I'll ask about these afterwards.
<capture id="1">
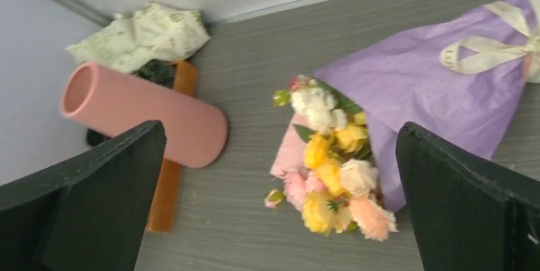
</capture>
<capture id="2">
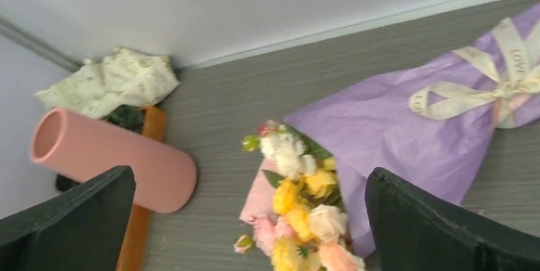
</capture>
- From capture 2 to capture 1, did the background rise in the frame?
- yes
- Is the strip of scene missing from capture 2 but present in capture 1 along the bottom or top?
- bottom
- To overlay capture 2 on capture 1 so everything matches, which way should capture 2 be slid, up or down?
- up
